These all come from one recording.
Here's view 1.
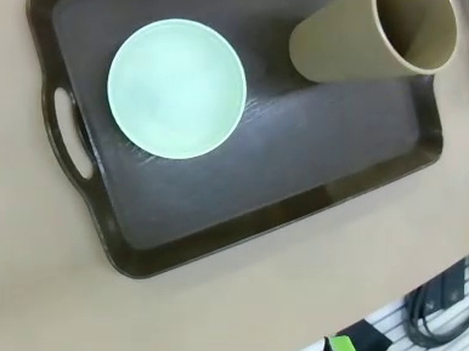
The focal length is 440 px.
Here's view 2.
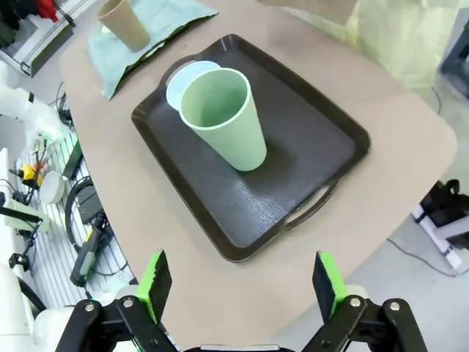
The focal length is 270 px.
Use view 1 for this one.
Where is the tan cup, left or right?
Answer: Right
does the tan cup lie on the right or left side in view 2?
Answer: Left
